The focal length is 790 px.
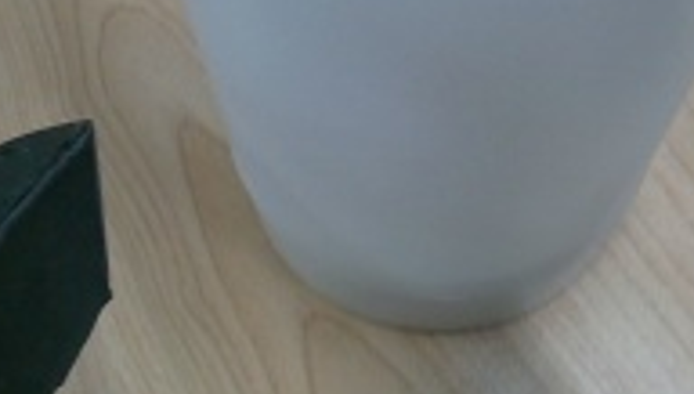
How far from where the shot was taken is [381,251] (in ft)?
0.43

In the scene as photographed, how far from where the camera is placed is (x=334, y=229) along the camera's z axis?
13.2cm

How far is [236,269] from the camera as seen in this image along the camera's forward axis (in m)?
0.17

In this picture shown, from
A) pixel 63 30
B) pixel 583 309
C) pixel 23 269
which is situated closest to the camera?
pixel 23 269

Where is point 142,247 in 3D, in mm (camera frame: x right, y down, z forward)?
(-44, 11, 174)

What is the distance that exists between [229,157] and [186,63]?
0.03 m

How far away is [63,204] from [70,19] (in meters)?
0.14

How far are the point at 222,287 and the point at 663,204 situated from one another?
9.6 cm

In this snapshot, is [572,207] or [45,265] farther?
[572,207]

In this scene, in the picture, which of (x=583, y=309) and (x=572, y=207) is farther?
(x=583, y=309)

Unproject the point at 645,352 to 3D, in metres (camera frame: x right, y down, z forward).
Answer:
(0.059, 0.030, 0.157)

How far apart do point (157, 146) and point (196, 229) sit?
0.080 ft

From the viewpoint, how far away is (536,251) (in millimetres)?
134

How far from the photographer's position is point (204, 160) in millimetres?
182

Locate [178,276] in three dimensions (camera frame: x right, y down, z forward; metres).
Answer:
(-0.036, 0.017, 0.170)

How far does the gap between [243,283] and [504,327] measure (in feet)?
0.18

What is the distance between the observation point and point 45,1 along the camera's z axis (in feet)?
0.68

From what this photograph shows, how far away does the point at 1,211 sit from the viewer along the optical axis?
0.07 metres

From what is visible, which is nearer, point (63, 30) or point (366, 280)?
point (366, 280)

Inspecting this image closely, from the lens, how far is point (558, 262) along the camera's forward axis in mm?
144

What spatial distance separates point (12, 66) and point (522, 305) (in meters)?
0.14

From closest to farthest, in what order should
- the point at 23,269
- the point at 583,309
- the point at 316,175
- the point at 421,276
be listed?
the point at 23,269
the point at 316,175
the point at 421,276
the point at 583,309

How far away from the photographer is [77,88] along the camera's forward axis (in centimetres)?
19.3
